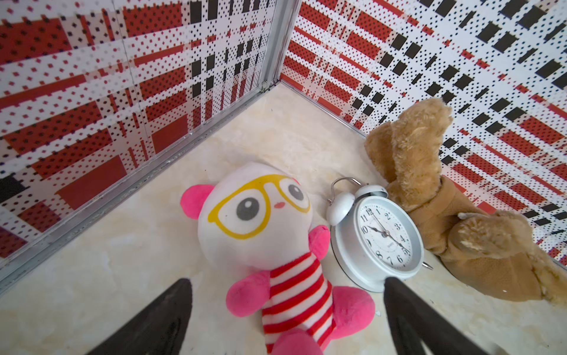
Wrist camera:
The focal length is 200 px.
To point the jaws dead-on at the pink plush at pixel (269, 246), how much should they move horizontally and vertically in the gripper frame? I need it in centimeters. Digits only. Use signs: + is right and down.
[-1.4, 4.5]
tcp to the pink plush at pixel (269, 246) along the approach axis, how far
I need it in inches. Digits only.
2.7
